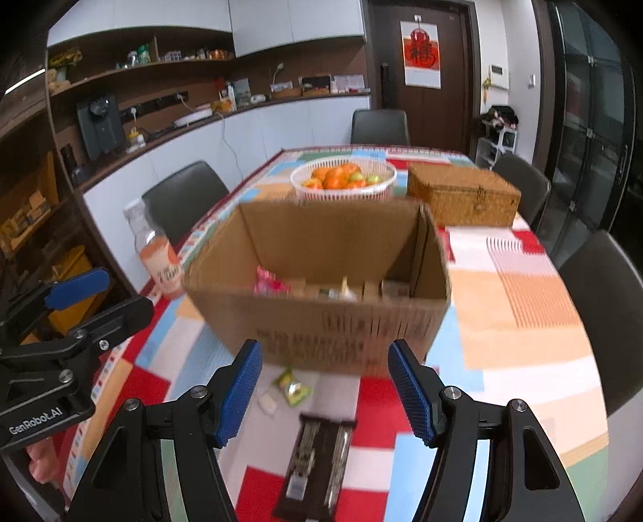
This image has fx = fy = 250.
Going straight from the cardboard box at (341, 336) to the small green packet at (292, 388) covers 107 millimetres.
Checking the worktop at (519, 345) against the dark flat snack tray at (317, 462), the farther from the camera turns out to be the worktop.
From the camera's viewpoint, the closer of the little white wrapped candy at (268, 402) and the wicker box at (461, 195) is the little white wrapped candy.
Seen from the camera, the cardboard box at (341, 336) lies at a depth of 202 millimetres.
Of the spot at (146, 310) and the spot at (395, 422), the one sitting further away is the spot at (395, 422).
The camera's distance to the small green packet at (292, 388) comes out to 258 millimetres.
In the real scene, the dark flat snack tray at (317, 462) and the little white wrapped candy at (268, 402) are separated by 90 millimetres, point to point.
The depth of the spot at (276, 256) exceeds that of the spot at (264, 415) by 105 millimetres.
